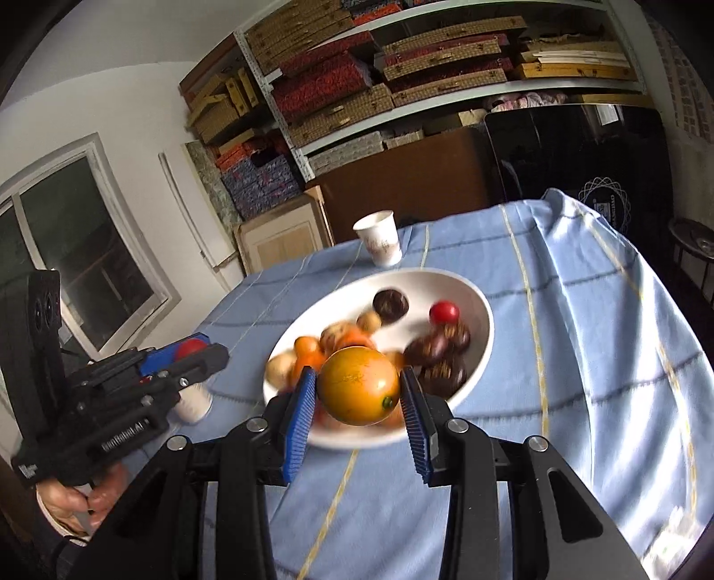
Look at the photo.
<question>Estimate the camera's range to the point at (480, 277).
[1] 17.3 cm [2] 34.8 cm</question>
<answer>2</answer>
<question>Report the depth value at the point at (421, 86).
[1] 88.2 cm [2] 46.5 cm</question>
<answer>1</answer>
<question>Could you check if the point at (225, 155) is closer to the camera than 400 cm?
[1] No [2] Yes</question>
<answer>2</answer>
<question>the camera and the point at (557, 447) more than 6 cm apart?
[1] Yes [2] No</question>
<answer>1</answer>
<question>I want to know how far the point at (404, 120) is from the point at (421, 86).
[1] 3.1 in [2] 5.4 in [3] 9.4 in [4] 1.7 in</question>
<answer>3</answer>
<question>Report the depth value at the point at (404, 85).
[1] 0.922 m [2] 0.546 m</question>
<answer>1</answer>
